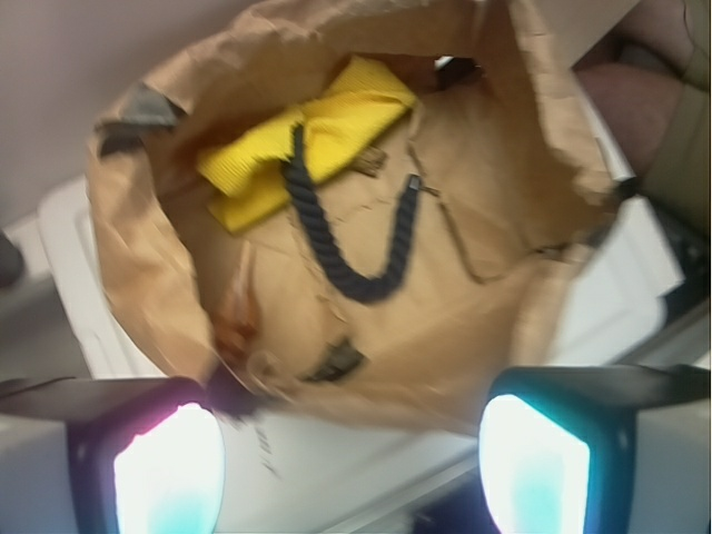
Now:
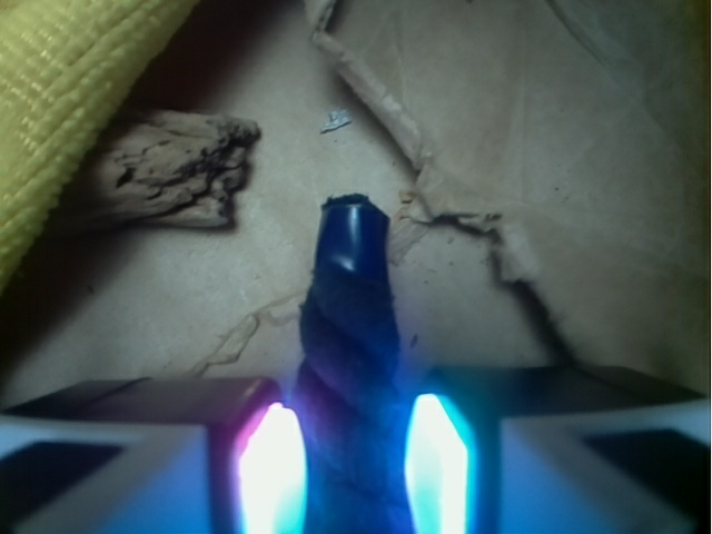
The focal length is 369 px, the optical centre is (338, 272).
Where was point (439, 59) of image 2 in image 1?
[438, 150]
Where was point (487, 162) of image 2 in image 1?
[442, 179]
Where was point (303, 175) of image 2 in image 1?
[396, 170]
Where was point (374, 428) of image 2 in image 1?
[399, 230]
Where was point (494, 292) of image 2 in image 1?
[435, 210]
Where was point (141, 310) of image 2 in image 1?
[351, 192]
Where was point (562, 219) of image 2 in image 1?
[458, 198]
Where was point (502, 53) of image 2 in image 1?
[455, 152]
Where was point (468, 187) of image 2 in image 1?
[436, 184]
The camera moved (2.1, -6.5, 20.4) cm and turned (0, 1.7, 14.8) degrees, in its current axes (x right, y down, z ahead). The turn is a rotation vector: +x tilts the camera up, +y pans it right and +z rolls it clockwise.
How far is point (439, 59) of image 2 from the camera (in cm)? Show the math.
In image 1: (438, 150)
Lens distortion: too large to triangulate
Depth by eye ≈ 6.8 cm
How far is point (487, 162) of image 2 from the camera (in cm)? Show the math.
In image 1: (442, 179)
Lens distortion: small
Corrected for the turn = (442, 179) rotated by (0, -1.7, -14.8) degrees = (403, 158)
Shift in x = 403 − 487 = -84 px
Pixels from centre = 403 − 338 = 65 px
Depth = (focal length × move right − pixels from centre × move ahead) ÷ shift = (369 × 2.1 − 65 × 20.4) ÷ (-84) = (774.9 − 1326) ÷ (-84) = -551.1 ÷ (-84) = 6.6 cm
